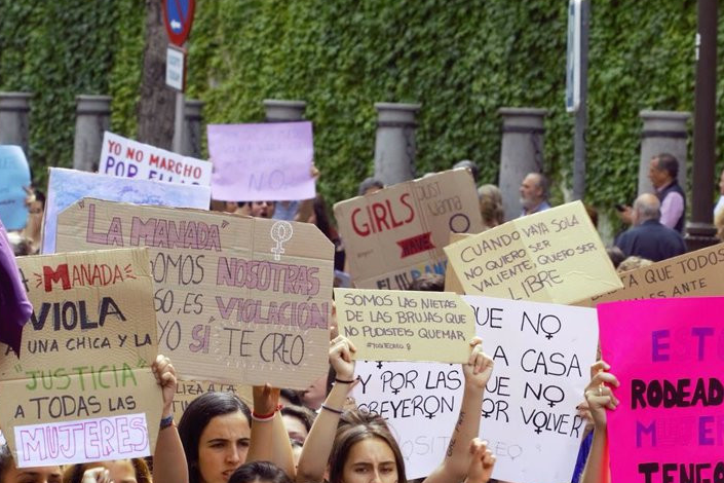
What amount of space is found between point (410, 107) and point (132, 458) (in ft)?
103

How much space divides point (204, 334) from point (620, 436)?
2935 millimetres

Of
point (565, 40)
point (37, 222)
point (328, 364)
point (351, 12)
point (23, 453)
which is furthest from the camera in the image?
point (351, 12)

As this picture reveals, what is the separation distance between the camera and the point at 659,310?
42.3 feet

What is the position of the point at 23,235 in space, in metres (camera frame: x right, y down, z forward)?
(-2.30, -0.04, 29.52)

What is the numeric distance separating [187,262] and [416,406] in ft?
3.30

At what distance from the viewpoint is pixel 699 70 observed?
28530mm

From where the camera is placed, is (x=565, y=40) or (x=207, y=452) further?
(x=565, y=40)

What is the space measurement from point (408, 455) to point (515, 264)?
219 cm

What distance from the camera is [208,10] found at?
57355mm

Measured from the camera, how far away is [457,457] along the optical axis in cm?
1422

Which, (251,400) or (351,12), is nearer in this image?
(251,400)

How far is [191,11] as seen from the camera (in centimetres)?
2897

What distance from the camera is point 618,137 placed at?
4084cm

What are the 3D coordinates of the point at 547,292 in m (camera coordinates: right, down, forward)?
(0.76, 0.21, 17.79)

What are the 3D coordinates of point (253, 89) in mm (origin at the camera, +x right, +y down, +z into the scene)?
(-1378, -1917, 55071)

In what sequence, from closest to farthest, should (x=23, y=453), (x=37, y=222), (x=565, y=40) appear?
1. (x=23, y=453)
2. (x=37, y=222)
3. (x=565, y=40)

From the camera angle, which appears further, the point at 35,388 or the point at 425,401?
the point at 425,401

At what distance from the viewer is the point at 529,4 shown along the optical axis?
4367 centimetres

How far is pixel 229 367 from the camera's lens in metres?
15.2

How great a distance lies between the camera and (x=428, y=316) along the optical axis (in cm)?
1540

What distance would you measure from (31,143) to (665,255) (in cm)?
4369

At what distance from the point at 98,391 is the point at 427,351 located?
2.25m
